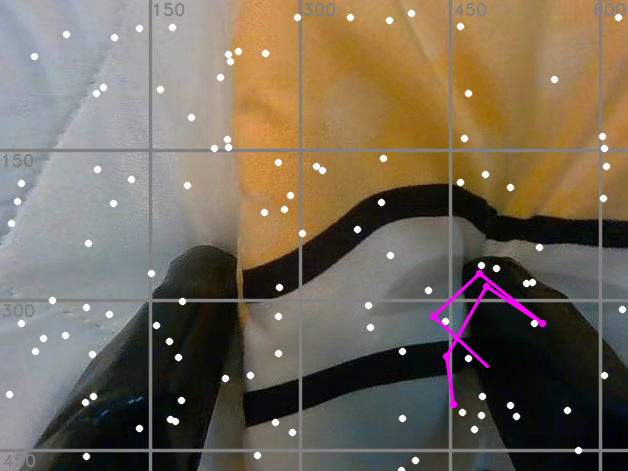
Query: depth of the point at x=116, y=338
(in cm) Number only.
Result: 6.6
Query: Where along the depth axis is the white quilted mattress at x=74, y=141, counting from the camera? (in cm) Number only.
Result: 9.2
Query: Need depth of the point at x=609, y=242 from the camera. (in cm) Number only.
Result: 8.9
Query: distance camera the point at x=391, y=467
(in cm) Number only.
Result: 8.0
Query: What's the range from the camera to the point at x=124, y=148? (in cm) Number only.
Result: 9.3
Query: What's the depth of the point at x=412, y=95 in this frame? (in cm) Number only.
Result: 7.5
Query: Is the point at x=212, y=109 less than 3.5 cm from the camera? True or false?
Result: False
